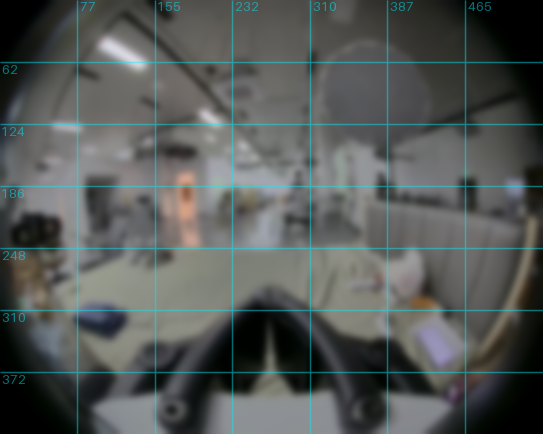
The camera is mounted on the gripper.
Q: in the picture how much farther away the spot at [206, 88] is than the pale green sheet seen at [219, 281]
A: 2012 mm.
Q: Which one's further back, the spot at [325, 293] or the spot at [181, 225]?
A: The spot at [181, 225].
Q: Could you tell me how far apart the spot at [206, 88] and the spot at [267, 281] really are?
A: 4173 mm.
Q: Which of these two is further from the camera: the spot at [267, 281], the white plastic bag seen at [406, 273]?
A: The spot at [267, 281].
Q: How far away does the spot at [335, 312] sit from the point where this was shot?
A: 470 mm.
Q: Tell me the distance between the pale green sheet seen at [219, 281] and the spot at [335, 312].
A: 549 mm.
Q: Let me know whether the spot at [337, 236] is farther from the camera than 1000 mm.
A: Yes.
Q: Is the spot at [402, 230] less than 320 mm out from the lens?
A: No.
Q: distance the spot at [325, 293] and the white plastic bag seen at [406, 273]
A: 334 mm.
